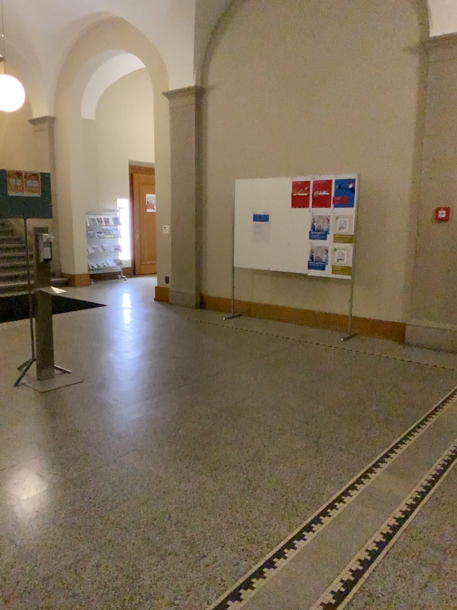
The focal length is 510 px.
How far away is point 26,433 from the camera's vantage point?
3.37 m

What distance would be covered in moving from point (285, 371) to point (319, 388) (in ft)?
1.63

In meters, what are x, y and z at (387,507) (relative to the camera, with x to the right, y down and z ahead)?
(0.81, 1.06, 2.56)

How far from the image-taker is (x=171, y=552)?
2.20 m

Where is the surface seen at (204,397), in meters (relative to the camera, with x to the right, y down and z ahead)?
(-0.18, 0.80, 4.05)

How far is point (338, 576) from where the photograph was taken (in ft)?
6.78

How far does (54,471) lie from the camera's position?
9.41ft

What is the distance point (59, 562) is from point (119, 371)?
2545 mm

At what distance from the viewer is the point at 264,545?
7.41ft

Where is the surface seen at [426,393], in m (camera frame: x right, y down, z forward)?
(1.64, 0.78, 4.17)

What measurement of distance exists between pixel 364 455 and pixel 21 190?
3.46 meters

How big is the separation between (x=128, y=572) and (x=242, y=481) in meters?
0.88

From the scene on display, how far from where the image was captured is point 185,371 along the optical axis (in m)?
4.67

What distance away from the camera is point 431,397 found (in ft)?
13.4

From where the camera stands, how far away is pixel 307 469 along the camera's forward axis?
2.94 metres

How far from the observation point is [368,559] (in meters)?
2.18

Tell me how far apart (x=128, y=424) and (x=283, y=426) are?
1.08 metres

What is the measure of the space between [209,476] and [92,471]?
0.67 m
